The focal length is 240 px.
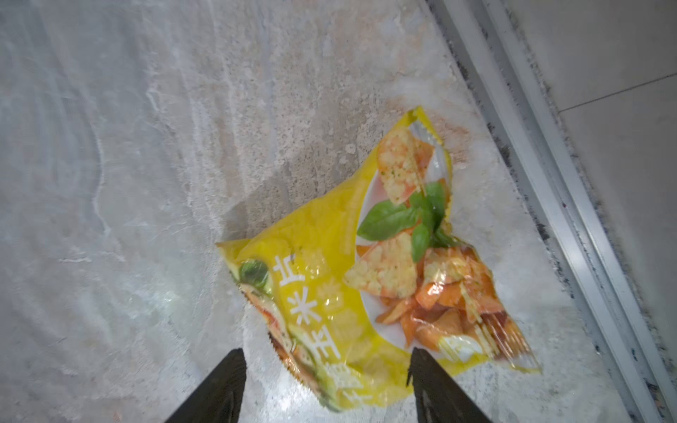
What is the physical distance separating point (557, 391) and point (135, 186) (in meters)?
0.316

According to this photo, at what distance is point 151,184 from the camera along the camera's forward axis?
0.159 meters

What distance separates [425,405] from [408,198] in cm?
6.8

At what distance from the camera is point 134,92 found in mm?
149

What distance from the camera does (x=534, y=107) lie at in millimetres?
171

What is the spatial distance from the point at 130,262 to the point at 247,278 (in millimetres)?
107

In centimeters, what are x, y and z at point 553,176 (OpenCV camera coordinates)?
(17.1, -3.6, 17.9)

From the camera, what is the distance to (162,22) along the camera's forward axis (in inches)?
5.52

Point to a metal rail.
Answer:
(549,183)

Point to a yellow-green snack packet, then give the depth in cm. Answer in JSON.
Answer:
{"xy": [330, 293], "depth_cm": 10.7}

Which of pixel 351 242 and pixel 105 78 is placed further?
pixel 105 78

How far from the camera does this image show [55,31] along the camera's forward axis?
0.146 metres

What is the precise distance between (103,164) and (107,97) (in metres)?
0.040

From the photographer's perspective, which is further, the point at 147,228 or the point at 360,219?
the point at 147,228

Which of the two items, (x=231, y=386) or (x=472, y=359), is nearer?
(x=231, y=386)

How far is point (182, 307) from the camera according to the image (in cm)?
17.4

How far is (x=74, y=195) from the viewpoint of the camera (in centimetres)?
16.5

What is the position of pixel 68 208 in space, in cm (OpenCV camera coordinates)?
(-18.1, -1.4, 16.7)

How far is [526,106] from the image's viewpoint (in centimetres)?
17.2
